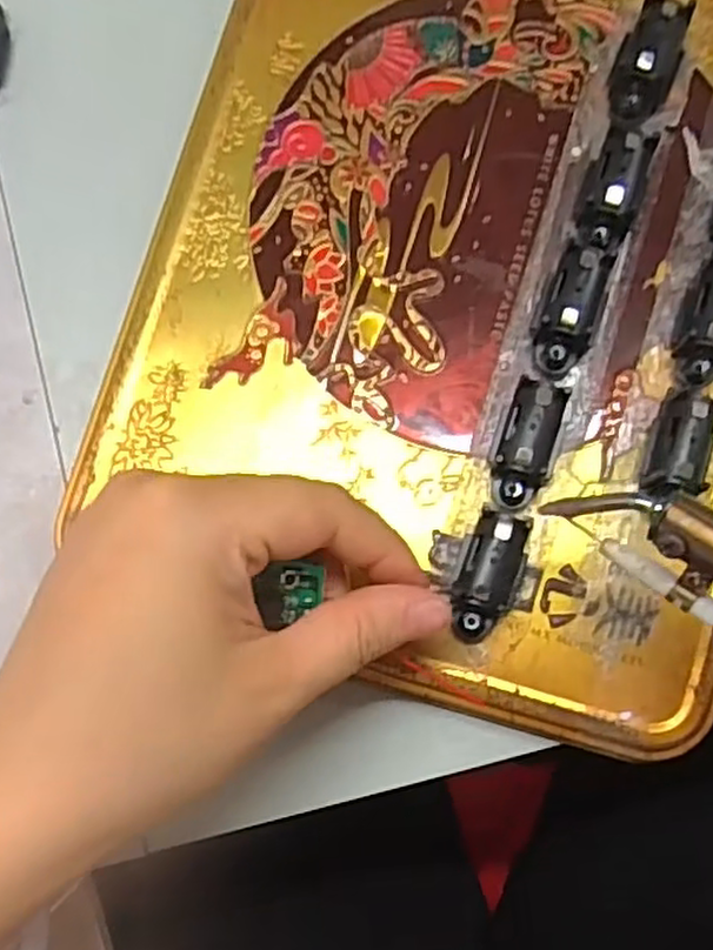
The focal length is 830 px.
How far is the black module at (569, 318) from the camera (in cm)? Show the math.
Edges: (593, 245), (548, 379)
Actual span ≈ 3.9 cm
Span in pixels = √((593 - 548)² + (379 - 245)²) = 141 px
Depth = focal length · actual span / span in pixels = 830 · 3.9 / 141 = 23.0 cm
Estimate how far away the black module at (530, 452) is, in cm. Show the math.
Edges: (543, 381), (509, 510)
Actual span ≈ 3.7 cm
Span in pixels = √((543 - 509)² + (510 - 381)²) = 133 px
Depth = focal length · actual span / span in pixels = 830 · 3.7 / 133 = 23.1 cm
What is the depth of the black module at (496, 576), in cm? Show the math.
Edges: (506, 514), (466, 643)
Actual span ≈ 3.7 cm
Span in pixels = √((506 - 466)² + (643 - 514)²) = 135 px
Depth = focal length · actual span / span in pixels = 830 · 3.7 / 135 = 22.7 cm
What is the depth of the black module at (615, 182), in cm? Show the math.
Edges: (630, 130), (593, 246)
Actual span ≈ 3.4 cm
Span in pixels = √((630 - 593)² + (246 - 130)²) = 122 px
Depth = focal length · actual span / span in pixels = 830 · 3.4 / 122 = 23.1 cm
